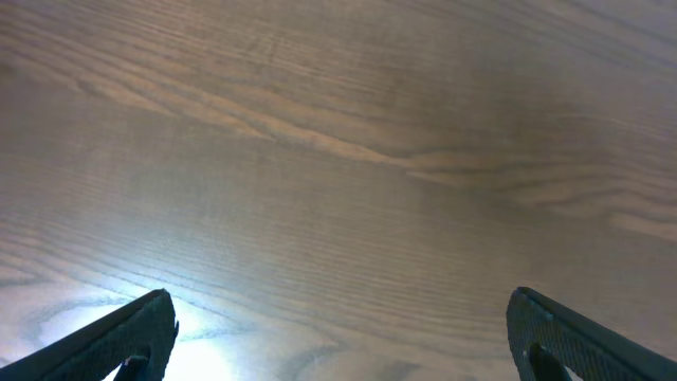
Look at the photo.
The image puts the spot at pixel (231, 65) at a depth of 36.1 centimetres.
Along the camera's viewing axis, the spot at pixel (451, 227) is 35.3 centimetres out.
